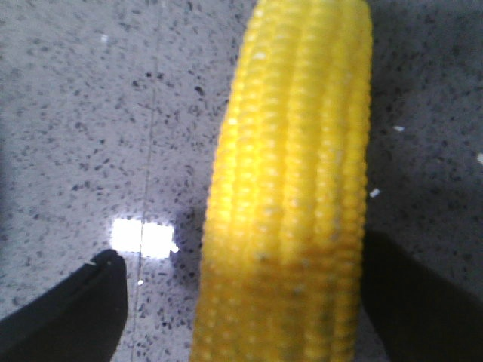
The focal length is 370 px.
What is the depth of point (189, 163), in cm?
15.0
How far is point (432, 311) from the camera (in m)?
0.080
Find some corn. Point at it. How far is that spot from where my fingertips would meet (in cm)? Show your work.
Where the fingertips would meet: at (248, 274), depth ≈ 11.7 cm
Corn: at (279, 301), depth ≈ 9.4 cm
Ahead = object depth - fingertip depth = 9.4 - 11.7 = -2.3 cm
Right of the fingertips ≈ 0.7 cm
Down from the fingertips ≈ 0.1 cm
Straight-line distance = sqrt(ahead^2 + right^2 + down^2) = sqrt((-2.3)^2 + 0.7^2 + 0.1^2) = 2.4 cm
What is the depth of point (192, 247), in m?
0.149
